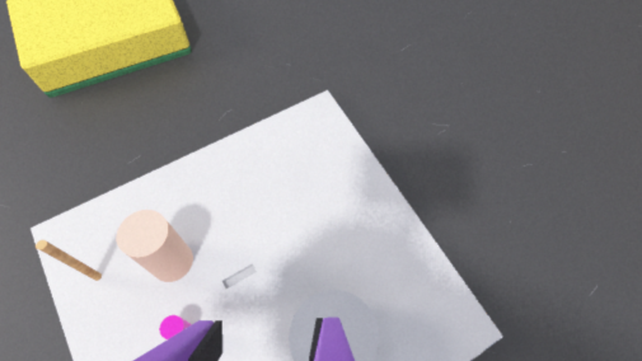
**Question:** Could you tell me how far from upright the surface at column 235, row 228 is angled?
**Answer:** 90°

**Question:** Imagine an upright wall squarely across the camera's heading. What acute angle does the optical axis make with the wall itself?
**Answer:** 24°

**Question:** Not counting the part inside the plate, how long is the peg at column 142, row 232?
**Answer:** 5 cm

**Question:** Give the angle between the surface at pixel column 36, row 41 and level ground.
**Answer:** 0°

